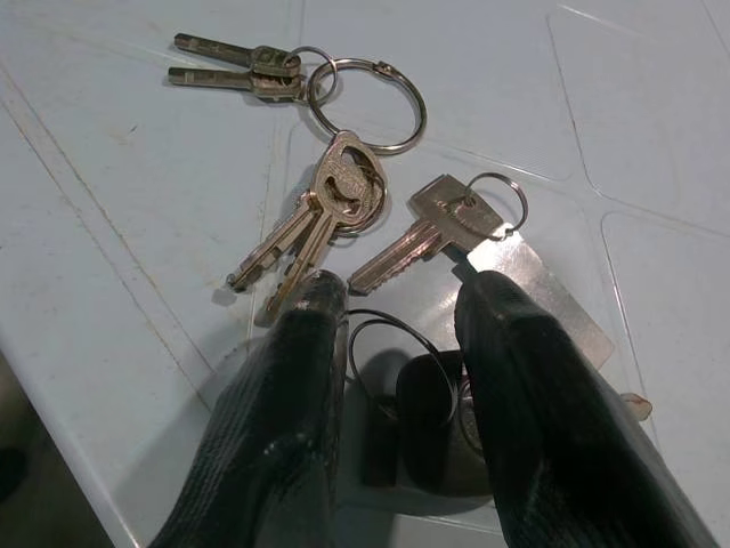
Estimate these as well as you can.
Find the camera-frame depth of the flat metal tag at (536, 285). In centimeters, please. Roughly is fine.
14 cm
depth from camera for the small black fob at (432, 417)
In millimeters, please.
103 mm
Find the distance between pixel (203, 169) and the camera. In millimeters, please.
129 mm
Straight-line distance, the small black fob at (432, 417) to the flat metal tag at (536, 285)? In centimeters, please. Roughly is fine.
6 cm
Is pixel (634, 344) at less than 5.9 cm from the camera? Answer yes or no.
No
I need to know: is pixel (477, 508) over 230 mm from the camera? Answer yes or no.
No
